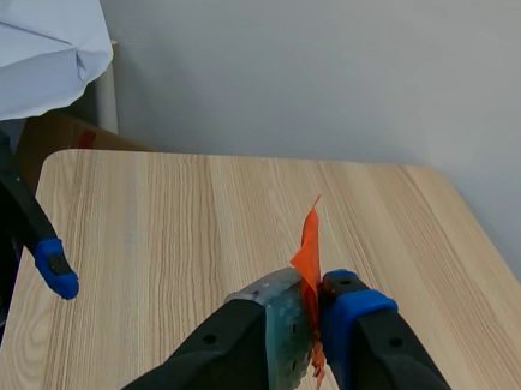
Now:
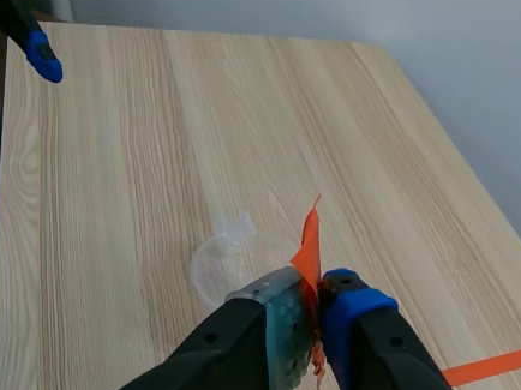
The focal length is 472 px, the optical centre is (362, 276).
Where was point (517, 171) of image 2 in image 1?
out of view
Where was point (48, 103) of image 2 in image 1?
[71, 249]
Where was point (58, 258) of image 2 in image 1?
out of view
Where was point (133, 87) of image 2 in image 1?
[169, 225]
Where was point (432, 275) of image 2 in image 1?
out of view
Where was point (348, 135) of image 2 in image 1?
[408, 281]
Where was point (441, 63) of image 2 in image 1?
[503, 188]
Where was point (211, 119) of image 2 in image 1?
[253, 265]
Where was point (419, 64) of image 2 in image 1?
[478, 188]
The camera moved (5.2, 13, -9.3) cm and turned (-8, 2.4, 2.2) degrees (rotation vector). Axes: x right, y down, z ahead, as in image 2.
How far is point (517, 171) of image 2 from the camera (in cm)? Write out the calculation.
Same point in image 1: out of view, so can't triangulate
Depth ≈ 99.2 cm
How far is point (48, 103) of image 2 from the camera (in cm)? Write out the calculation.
Same point in image 1: (71, 249)
Lens distortion: too large to triangulate
Depth ≈ 57.8 cm
